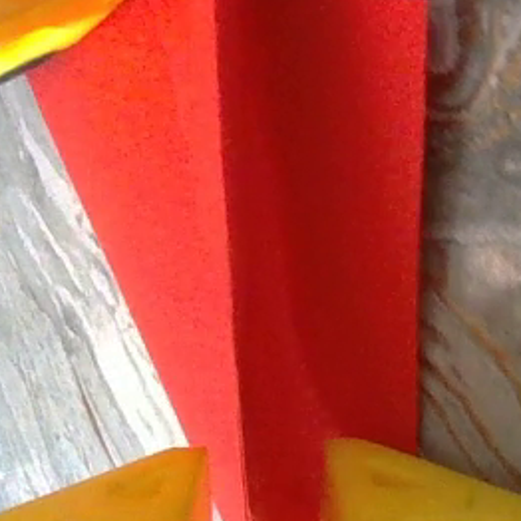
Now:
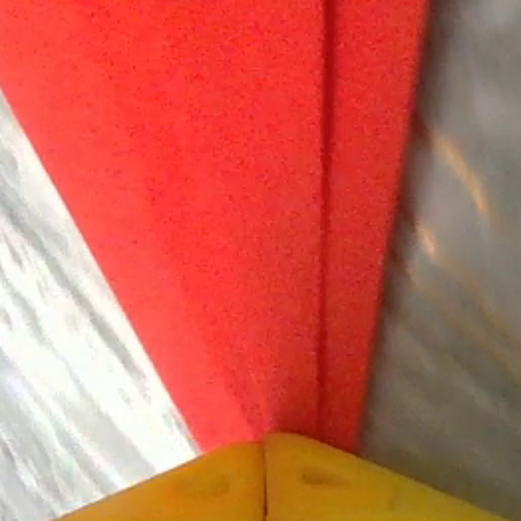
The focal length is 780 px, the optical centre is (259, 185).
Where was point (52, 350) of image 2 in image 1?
hidden
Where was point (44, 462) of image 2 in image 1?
out of view
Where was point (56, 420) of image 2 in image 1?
out of view
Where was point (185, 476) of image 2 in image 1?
on the gripper
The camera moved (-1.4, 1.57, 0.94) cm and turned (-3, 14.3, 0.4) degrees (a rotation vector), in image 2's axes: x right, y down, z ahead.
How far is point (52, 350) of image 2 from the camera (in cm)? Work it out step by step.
In image 1: hidden, so can't triangulate
Estimated depth ≈ 12.1 cm
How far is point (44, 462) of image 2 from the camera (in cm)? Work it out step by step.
In image 1: out of view, so can't triangulate
Estimated depth ≈ 13.0 cm
